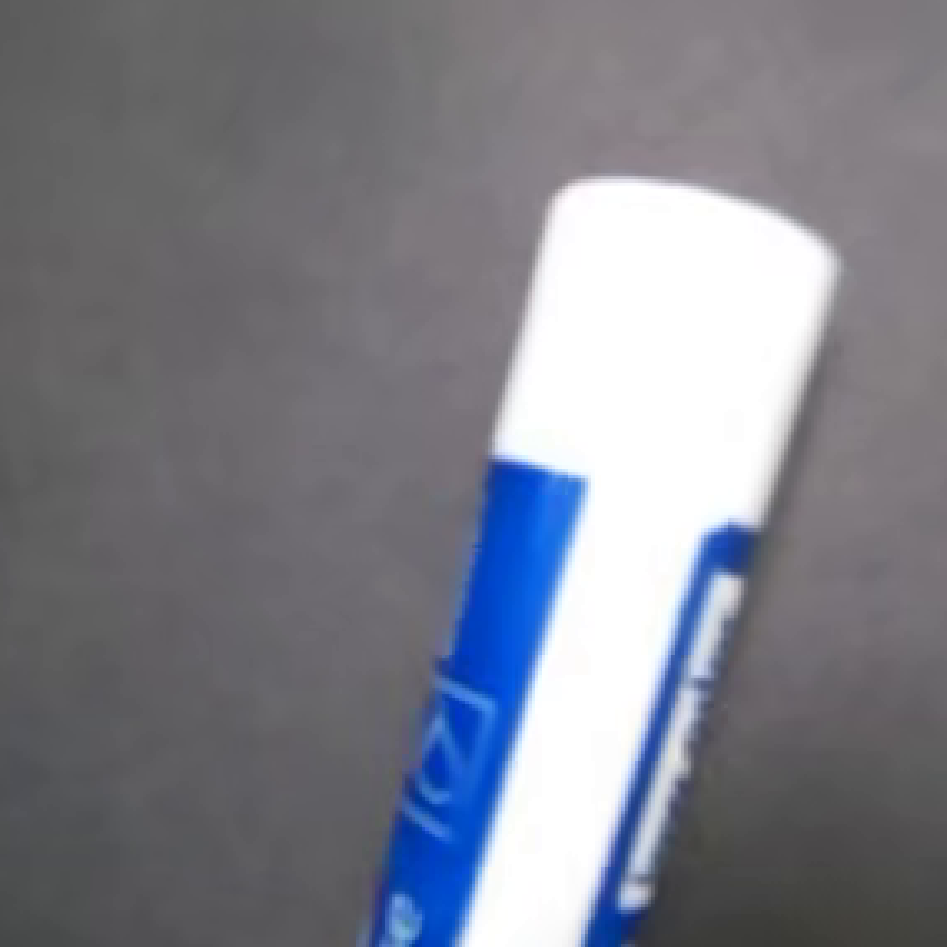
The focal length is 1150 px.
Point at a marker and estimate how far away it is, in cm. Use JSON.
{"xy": [672, 327], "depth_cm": 6.4}
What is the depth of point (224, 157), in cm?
8.4
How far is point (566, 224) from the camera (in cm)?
6.9
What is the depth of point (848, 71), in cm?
7.6
